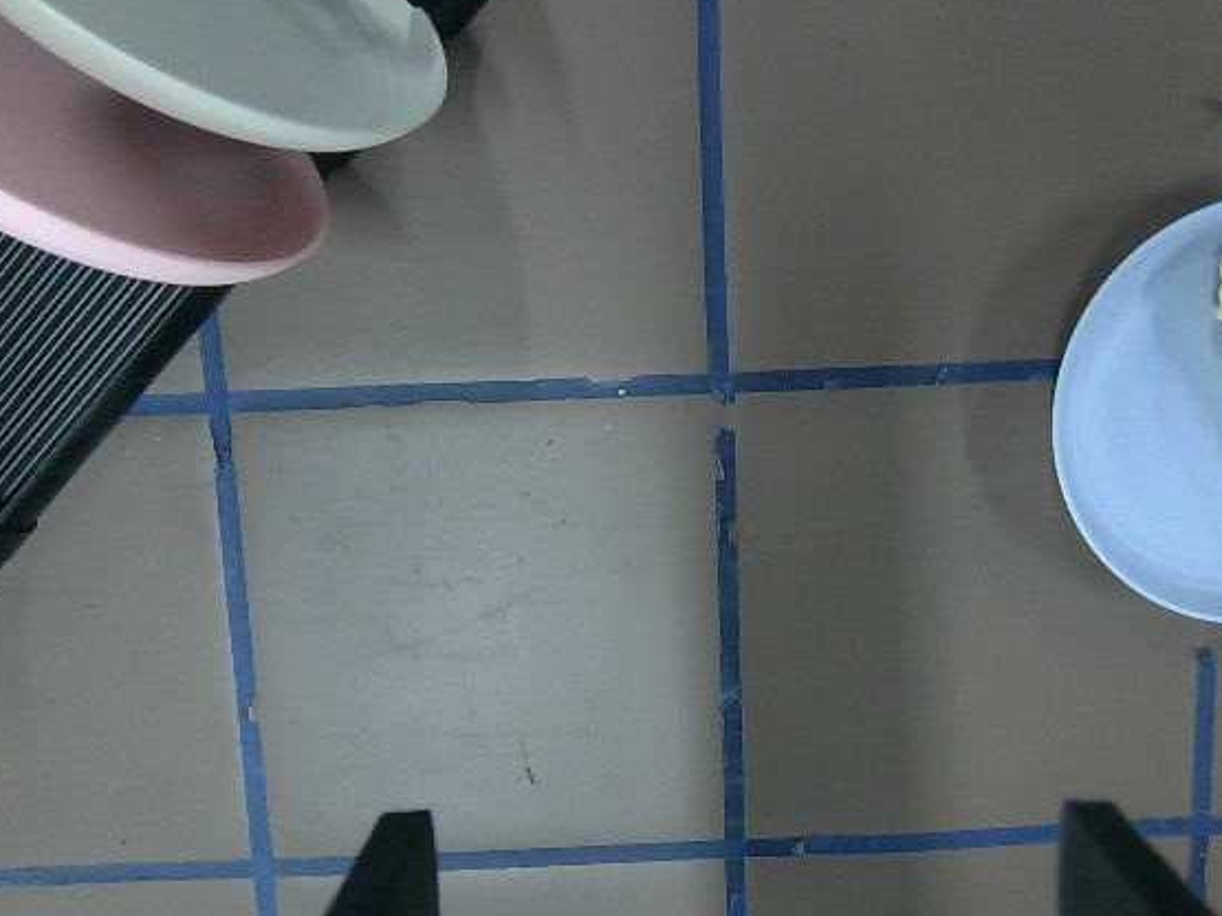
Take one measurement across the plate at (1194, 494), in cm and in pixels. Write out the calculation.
True size ≈ 19.1 cm
Edges: (1205, 208), (1205, 617)
Size in pixels = 617 − 208 = 409 px
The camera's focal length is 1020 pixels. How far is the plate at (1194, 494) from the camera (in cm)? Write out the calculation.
Depth = focal length × true size / size in pixels = 1020 × 19.1 / 409 = 47.6 cm
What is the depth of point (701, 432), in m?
0.494
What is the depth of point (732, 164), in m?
0.475
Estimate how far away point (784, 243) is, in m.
0.481
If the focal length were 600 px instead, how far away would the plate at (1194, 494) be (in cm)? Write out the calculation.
Depth = focal length × true size / size in pixels = 600 × 19.1 / 409 = 28.0 cm
